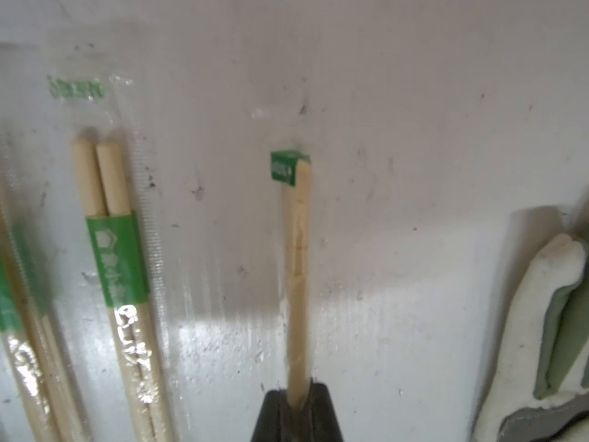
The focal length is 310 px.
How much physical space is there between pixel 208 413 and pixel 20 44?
12.4cm

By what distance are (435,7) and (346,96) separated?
0.133ft

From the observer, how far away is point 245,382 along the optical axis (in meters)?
0.119

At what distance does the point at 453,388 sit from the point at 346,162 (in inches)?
4.89

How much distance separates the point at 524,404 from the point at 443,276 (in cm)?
8.8

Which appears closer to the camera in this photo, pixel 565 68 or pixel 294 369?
pixel 294 369

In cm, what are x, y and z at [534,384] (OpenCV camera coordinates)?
(12.0, 7.7, 15.2)

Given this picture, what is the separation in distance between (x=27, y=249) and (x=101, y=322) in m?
0.030

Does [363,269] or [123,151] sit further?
[363,269]

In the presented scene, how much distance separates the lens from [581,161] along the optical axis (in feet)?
0.461

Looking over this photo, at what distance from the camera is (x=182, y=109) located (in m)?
0.091

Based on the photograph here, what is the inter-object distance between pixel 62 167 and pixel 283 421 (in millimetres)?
89

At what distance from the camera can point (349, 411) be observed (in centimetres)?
13.7

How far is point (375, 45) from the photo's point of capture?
0.103m

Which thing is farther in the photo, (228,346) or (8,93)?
(228,346)

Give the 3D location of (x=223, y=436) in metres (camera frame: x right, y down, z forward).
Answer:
(-0.029, 0.083, 0.122)

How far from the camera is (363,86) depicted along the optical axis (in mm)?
105

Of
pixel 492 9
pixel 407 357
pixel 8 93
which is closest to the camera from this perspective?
pixel 8 93

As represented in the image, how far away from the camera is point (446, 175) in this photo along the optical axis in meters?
0.122

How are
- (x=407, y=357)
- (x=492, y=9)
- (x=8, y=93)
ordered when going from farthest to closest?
(x=407, y=357) → (x=492, y=9) → (x=8, y=93)

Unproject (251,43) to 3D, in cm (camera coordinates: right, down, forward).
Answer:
(-1.3, -4.9, 9.2)

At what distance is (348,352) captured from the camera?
0.129 metres

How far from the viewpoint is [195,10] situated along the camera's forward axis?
86 millimetres
